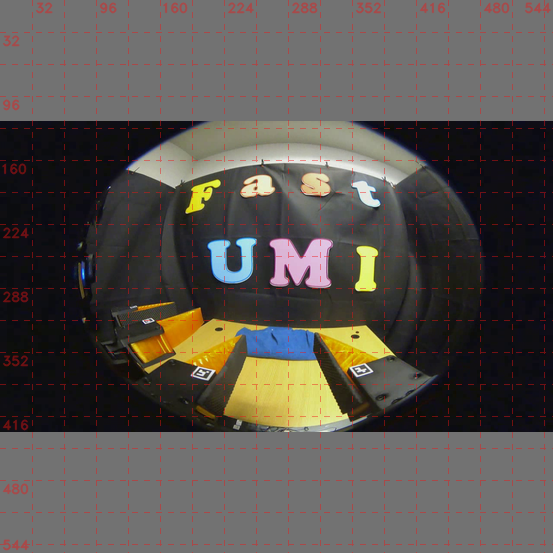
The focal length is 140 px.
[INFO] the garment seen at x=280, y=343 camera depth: 645 millimeters
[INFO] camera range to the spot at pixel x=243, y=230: 771 millimeters
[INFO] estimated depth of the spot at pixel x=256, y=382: 358 millimeters
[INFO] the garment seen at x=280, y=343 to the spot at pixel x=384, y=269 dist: 814 millimeters
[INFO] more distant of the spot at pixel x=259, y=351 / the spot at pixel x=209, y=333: The spot at pixel x=209, y=333
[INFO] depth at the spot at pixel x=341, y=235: 705 millimeters
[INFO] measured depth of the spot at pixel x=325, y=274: 743 millimeters
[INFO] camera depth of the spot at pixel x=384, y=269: 694 millimeters
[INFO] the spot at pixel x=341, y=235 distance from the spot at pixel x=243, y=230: 584 millimeters
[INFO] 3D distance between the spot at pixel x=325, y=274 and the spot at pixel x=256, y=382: 687 millimeters
